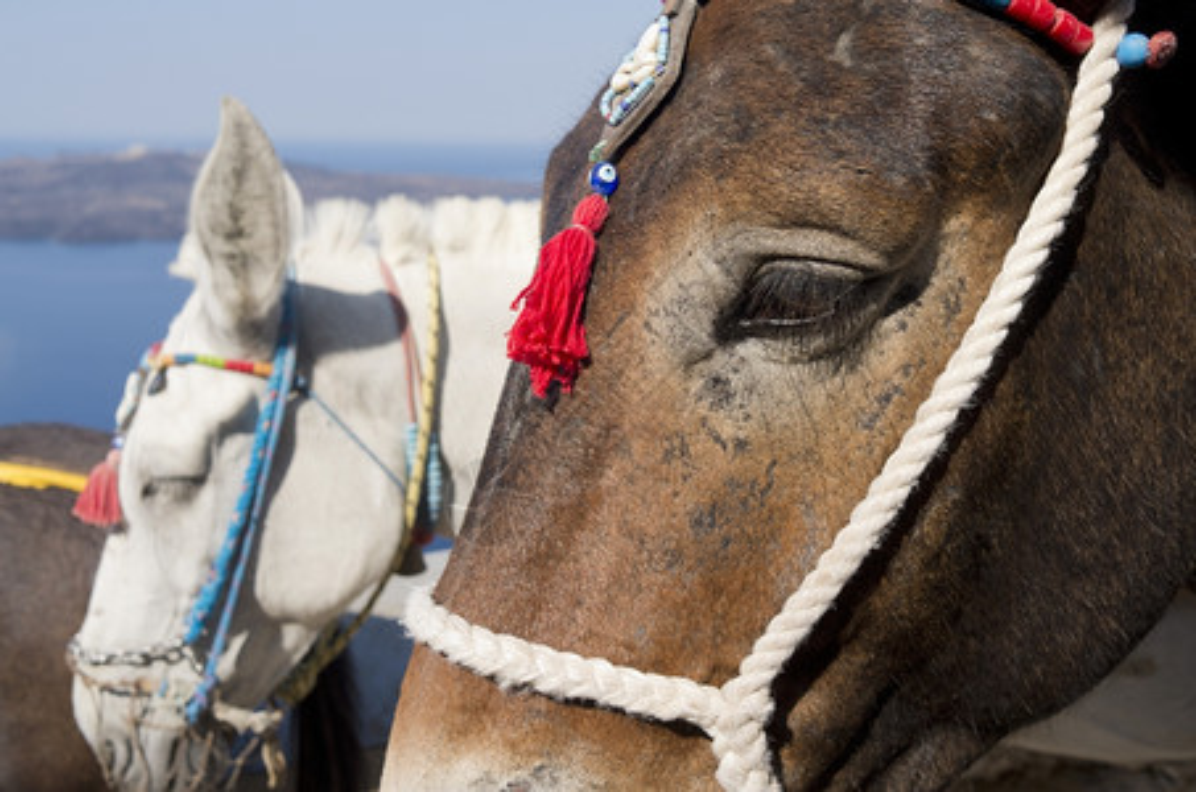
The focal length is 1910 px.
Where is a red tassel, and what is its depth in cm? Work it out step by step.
Position in the image: (558, 302)
Endpoints: (537, 394), (590, 196)
Apparent span = sqrt((590 - 537)**2 + (394 - 196)**2) = 205 px
True span ~ 7.0 cm
Depth = focal length * true span / apparent span = 1910 * 7.0 / 205 = 65.2 cm
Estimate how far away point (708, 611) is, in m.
0.65
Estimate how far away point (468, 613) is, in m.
0.66
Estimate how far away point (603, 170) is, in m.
0.66
